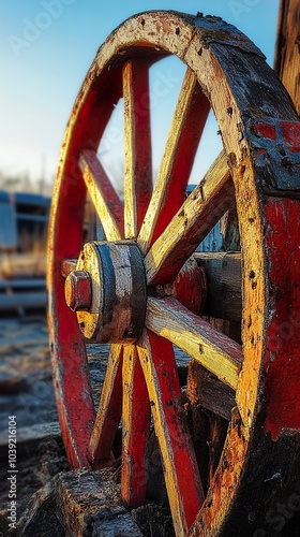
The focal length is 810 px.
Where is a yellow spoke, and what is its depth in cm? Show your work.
Position in the image: (195, 338)
Opposite edges: (148, 302), (239, 371)
Size in pixels = sqrt((239 - 148)**2 + (371 - 302)**2) = 114 px
True size ~ 20.1 cm
Depth = focal length * true size / size in pixels = 810 * 20.1 / 114 = 142.8 cm
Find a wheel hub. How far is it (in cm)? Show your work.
Position in the image: (108, 291)
Opposite edges: (106, 242), (110, 342)
Size in pixels = sqrt((110 - 106)**2 + (342 - 242)**2) = 100 px
True size ~ 19.8 cm
Depth = focal length * true size / size in pixels = 810 * 19.8 / 100 = 160.4 cm
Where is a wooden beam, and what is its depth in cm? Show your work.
Position in the image: (222, 284)
Opposite edges: (218, 251), (228, 320)
Size in pixels = sqrt((228 - 218)**2 + (320 - 251)**2) = 70 px
True size ~ 14.0 cm
Depth = focal length * true size / size in pixels = 810 * 14.0 / 70 = 162.0 cm
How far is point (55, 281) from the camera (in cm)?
220.9
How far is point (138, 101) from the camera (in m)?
1.813
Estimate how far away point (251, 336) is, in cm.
124.8
